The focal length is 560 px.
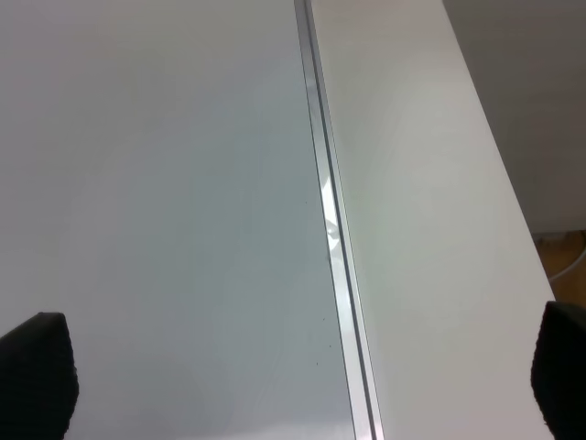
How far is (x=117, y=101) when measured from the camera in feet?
1.909

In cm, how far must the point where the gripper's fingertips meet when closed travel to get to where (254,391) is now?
30.9

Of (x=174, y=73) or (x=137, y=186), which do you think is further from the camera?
(x=174, y=73)

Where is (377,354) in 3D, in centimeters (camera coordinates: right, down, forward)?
(6.5, 10.6, 44.3)

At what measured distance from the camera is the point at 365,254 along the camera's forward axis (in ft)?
1.641

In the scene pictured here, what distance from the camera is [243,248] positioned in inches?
19.18

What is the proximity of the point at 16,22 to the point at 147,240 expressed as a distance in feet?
1.157

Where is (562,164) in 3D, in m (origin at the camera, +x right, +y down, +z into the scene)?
(0.594, -0.125, 1.250)

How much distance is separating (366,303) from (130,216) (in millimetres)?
220

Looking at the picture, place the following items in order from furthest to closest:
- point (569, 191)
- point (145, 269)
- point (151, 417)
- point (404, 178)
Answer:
point (569, 191) > point (404, 178) > point (145, 269) > point (151, 417)

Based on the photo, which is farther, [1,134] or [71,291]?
[1,134]

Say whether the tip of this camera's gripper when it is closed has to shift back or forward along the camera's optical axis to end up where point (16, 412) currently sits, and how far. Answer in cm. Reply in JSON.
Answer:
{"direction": "back", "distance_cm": 2.4}

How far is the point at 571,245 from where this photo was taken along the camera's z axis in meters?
1.697

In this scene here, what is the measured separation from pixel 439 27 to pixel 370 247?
0.379 meters

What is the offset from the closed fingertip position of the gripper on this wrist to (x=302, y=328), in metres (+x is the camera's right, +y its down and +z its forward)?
(0.004, 0.057, 0.327)

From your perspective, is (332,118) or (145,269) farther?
(332,118)

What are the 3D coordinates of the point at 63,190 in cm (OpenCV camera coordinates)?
(-20.8, -2.8, 50.6)

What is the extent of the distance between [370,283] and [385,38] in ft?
1.205

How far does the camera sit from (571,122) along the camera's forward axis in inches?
44.46

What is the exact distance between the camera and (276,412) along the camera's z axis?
0.404 meters

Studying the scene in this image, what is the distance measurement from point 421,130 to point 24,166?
400 mm

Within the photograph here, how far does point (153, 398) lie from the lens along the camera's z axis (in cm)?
40.3

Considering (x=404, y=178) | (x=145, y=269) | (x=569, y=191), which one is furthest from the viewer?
(x=569, y=191)

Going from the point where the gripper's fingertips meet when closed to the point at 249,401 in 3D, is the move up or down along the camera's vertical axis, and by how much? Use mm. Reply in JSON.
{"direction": "down", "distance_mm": 101}

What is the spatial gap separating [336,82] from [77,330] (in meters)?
0.390

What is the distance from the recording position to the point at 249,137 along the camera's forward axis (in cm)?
57.0

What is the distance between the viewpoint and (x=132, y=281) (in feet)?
1.502
